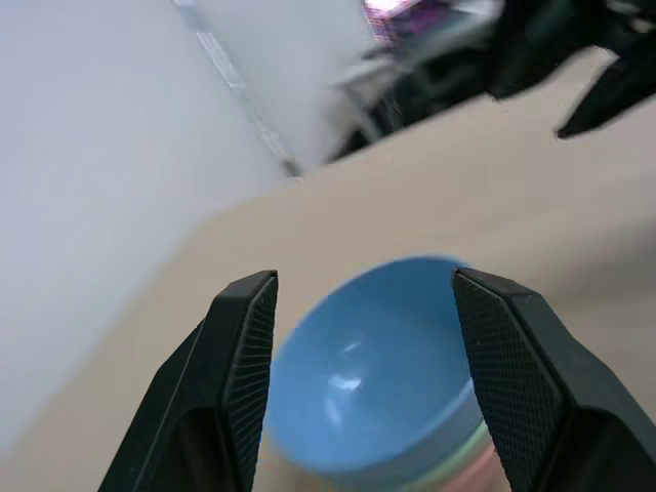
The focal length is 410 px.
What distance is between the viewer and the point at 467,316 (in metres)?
0.092

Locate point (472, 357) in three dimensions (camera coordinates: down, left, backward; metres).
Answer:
(0.025, -0.032, -0.090)

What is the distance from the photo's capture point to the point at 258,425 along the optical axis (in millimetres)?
75

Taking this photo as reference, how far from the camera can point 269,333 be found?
3.34 inches

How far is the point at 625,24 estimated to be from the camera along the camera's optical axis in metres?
0.180

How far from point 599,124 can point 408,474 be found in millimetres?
185

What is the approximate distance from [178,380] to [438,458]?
0.152m

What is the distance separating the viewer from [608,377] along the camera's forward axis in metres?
0.061

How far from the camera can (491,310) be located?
0.261ft

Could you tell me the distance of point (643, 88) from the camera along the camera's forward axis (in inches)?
6.95

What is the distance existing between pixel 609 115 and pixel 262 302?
192 mm

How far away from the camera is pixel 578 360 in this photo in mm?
63

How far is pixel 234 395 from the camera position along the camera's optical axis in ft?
0.205

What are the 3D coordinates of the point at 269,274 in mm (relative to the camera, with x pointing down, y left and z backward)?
(6, 14, -94)

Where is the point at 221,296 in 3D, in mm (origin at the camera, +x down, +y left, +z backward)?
(10, 21, -80)
